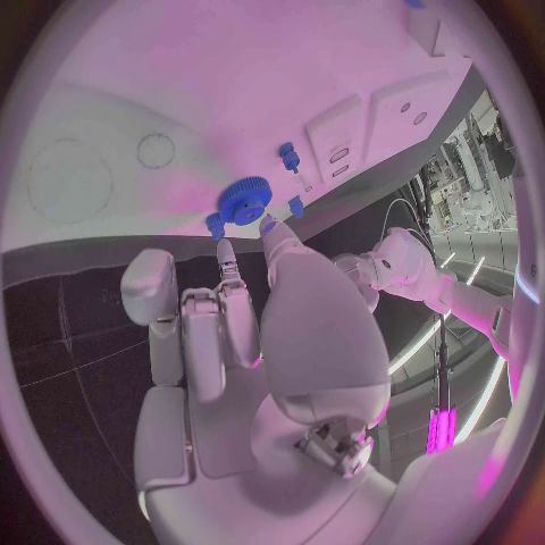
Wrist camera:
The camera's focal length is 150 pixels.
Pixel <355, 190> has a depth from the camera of 0.287 meters.
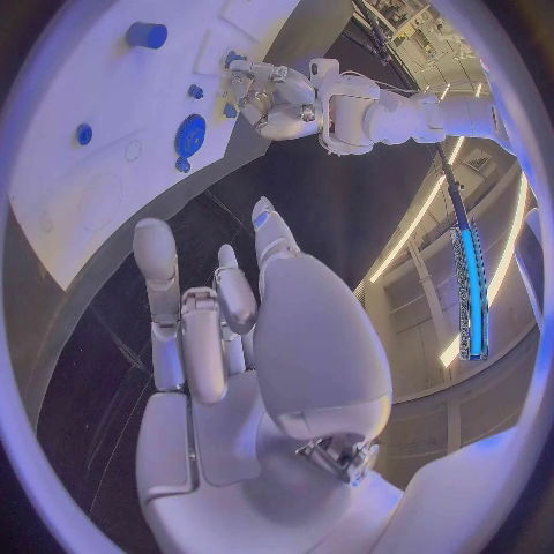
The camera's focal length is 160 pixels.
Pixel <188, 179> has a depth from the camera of 0.271 meters.
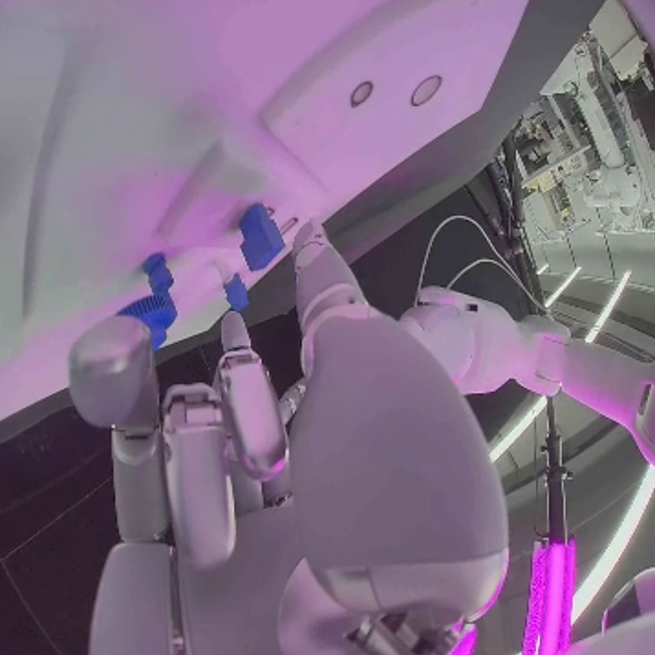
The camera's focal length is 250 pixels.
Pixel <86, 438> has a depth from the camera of 0.432 meters.
